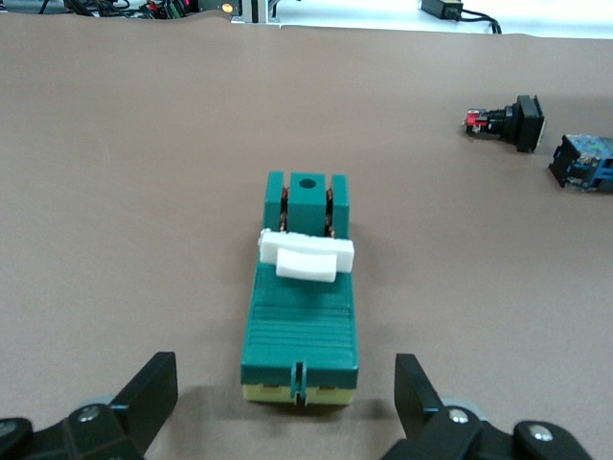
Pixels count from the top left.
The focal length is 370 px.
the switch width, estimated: 4.3cm
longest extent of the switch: 10.8cm
